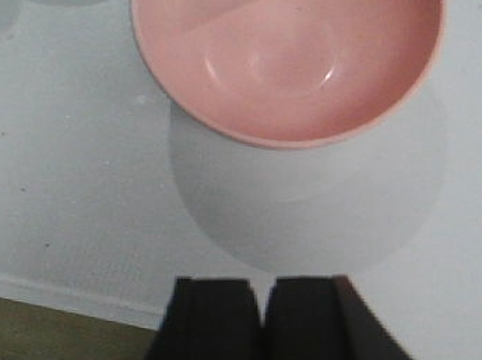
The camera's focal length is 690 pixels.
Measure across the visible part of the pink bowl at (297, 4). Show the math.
Physical span ~ 13.4 cm
Endpoints: (132, 4), (442, 4)
Apparent span = 442 - 132 = 310 px
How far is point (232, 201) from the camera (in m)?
0.329
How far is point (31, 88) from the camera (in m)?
0.342
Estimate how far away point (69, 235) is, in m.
0.323
